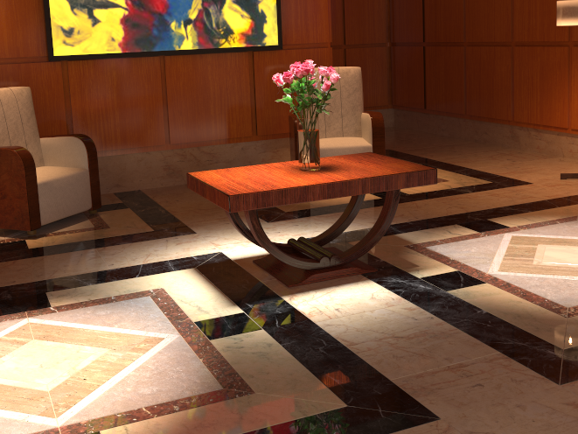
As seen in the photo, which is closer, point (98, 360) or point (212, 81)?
point (98, 360)

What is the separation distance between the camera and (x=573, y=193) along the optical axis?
5760 millimetres

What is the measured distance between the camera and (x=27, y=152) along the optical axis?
5.17 m

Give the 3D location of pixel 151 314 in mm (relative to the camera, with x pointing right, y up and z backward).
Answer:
(-642, -453, -3700)

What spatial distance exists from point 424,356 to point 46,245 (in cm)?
284

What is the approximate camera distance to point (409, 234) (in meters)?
4.87

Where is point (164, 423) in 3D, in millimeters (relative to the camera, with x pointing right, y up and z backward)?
(-417, -688, -2689)

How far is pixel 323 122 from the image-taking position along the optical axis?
6549 mm

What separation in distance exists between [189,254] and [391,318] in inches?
62.2

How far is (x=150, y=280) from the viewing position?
420cm

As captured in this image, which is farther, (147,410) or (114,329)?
(114,329)

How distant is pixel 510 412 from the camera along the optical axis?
264 centimetres

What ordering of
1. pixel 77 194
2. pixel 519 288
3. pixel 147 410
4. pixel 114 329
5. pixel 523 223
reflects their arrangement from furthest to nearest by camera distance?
1. pixel 77 194
2. pixel 523 223
3. pixel 519 288
4. pixel 114 329
5. pixel 147 410

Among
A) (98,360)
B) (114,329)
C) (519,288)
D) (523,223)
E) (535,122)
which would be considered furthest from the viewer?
(535,122)

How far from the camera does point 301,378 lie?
2.97 meters

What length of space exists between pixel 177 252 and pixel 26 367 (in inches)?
63.8

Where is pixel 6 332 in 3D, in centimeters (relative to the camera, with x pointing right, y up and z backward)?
(-127, -52, -356)

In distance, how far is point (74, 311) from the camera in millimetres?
3785

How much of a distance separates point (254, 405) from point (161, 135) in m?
4.16

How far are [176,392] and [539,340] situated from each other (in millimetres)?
1463

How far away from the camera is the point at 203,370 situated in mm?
3074

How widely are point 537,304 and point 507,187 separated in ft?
8.64
